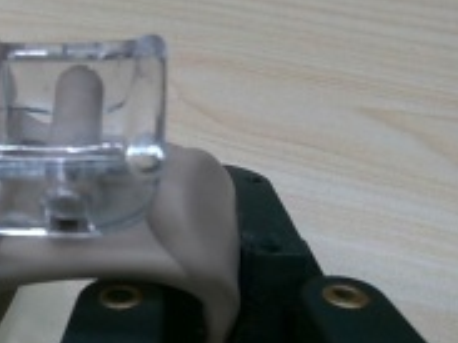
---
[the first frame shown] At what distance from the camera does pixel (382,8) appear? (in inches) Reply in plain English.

The z-distance from the camera to pixel (382,8) is 9.4 inches.

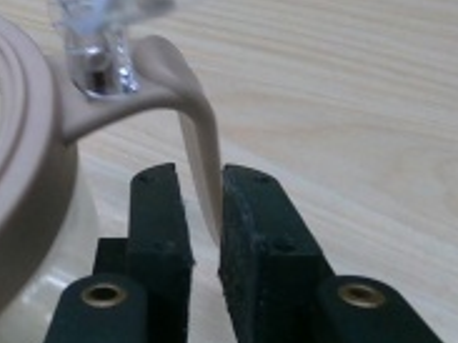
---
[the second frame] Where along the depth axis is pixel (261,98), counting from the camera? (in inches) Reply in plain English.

The photo places pixel (261,98) at a depth of 8.7 inches.

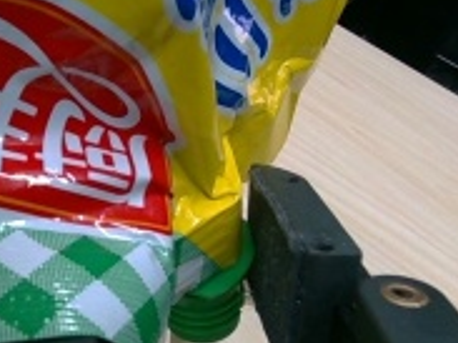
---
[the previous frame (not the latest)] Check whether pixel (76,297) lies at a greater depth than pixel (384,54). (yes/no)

no

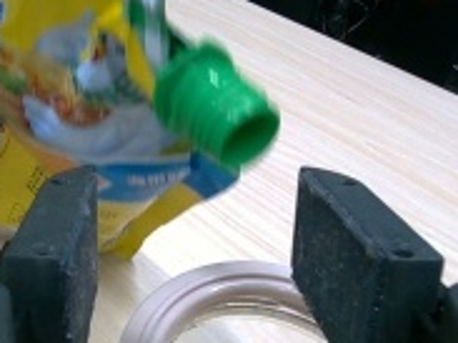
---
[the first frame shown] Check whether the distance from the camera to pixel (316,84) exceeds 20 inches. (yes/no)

no

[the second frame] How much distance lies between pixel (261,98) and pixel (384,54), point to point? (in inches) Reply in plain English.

The distance from pixel (261,98) to pixel (384,54) is 2.3 inches.

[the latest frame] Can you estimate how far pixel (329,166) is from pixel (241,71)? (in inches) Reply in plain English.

A straight line from pixel (241,71) to pixel (329,166) would be 5.6 inches long.

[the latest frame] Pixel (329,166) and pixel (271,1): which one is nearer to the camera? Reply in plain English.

Of pixel (329,166) and pixel (271,1), the one in front from the camera's view is pixel (329,166).

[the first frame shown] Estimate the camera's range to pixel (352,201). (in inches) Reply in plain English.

Pixel (352,201) sits 7.0 inches from the camera.

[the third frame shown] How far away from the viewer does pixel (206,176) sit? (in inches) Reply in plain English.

The distance from the camera to pixel (206,176) is 3.6 inches.

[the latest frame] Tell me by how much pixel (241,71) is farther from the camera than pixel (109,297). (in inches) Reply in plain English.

From the viewpoint, pixel (241,71) is farther than pixel (109,297) by approximately 9.4 inches.

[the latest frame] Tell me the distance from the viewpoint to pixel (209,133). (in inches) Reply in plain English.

Looking through the camera, pixel (209,133) is about 4.7 inches away.

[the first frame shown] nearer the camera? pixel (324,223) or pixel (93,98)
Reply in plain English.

Checking pixel (324,223) against pixel (93,98), the one with less depth is pixel (93,98).

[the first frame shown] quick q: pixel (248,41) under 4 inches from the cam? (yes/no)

no

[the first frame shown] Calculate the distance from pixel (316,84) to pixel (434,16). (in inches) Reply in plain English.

The distance from pixel (316,84) to pixel (434,16) is 2.8 inches.

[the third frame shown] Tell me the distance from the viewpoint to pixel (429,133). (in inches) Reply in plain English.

The photo places pixel (429,133) at a depth of 18.2 inches.

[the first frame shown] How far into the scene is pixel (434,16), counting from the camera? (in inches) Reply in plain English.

The distance from the camera to pixel (434,16) is 9.5 inches.

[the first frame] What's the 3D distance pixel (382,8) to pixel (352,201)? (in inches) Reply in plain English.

The 3D distance between pixel (382,8) and pixel (352,201) comes to 4.0 inches.

